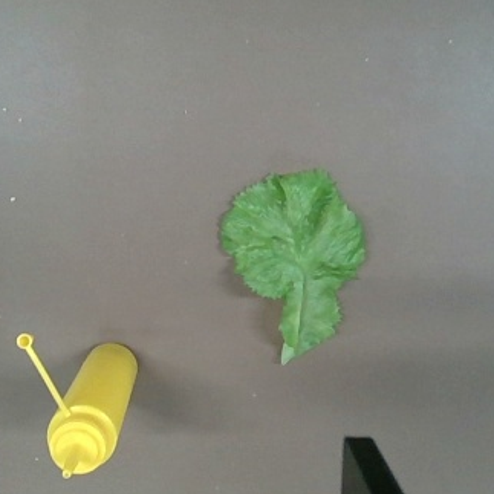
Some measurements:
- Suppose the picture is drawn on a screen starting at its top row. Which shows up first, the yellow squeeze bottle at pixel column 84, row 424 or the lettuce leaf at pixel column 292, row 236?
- the lettuce leaf
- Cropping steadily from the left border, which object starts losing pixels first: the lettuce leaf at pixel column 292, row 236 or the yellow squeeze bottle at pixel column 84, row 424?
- the yellow squeeze bottle
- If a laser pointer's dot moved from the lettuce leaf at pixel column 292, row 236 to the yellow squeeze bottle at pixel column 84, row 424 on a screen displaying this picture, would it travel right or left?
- left
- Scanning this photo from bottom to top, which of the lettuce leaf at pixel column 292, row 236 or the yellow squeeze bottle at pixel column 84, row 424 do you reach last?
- the lettuce leaf
